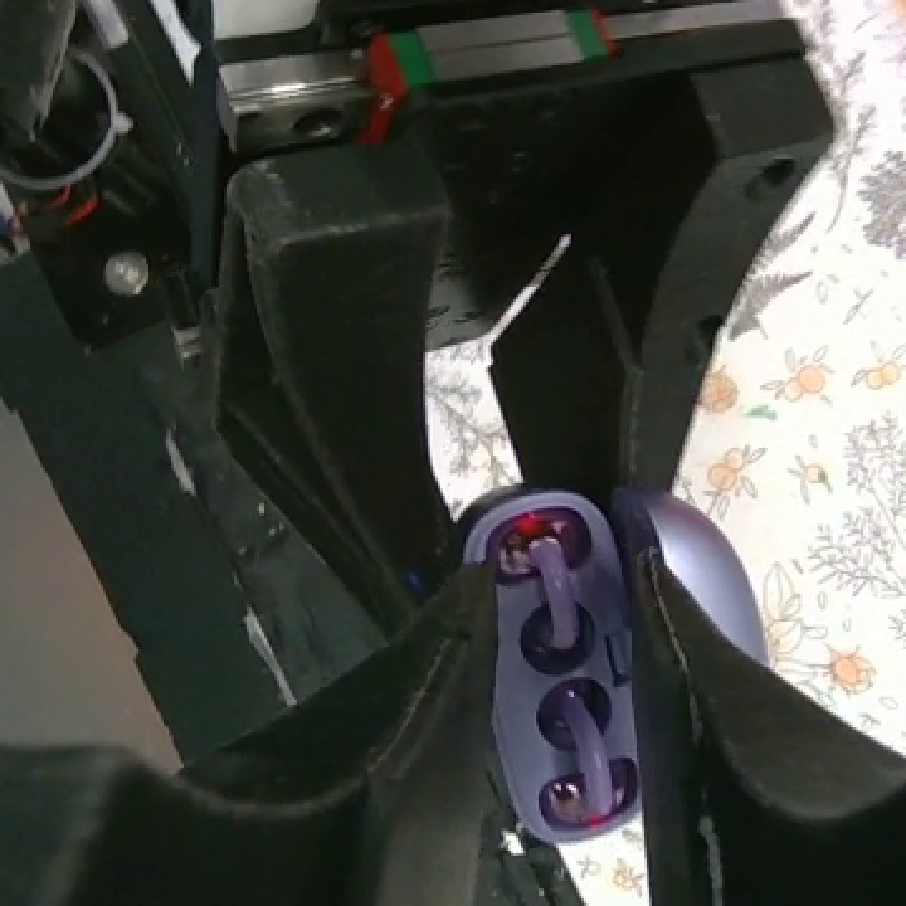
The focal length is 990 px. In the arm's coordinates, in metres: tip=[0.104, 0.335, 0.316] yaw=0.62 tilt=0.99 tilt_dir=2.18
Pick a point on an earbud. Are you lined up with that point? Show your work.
Earbud: pixel (559, 597)
Spot straight below the gripper: (563, 582)
Gap right in the image ≈ 0.000 m
Gap up in the image ≈ -0.002 m
Image right, in the arm's axes = (cos(yaw), sin(yaw)) = (cos(0.62), sin(0.62)) = (0.814, 0.581)
Image up, in the arm's axes = (-sin(yaw), cos(yaw)) = (-0.581, 0.814)
Move = gap right × image right + gap up × image up = 0.000 × (0.814, 0.581) + (-0.002) × (-0.581, 0.814) = (0.001, -0.002) m
New position = tip + move = (0.104, 0.335) + (0.001, -0.002) = (0.105, 0.333) m
Length of the move = √(0.001² + (-0.002)²) = 0.002 m
Lined up (within 0.02 m)? 0.002 < 0.02, so yes
